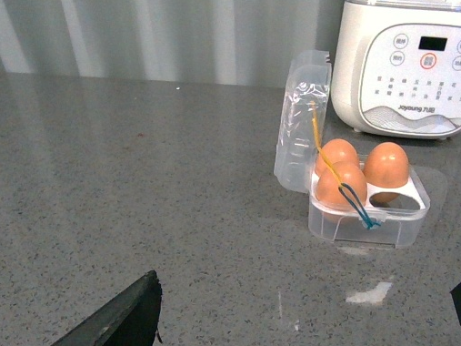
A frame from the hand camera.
**Question:** Does a leftward nudge carry the brown egg at (338,150) toward the centre or away from the centre of the image?
**Answer:** toward the centre

**Question:** Where would you grab the brown egg at (338,150), its left or right side, to pull it out toward the nearest side edge of the image?
**Answer:** right

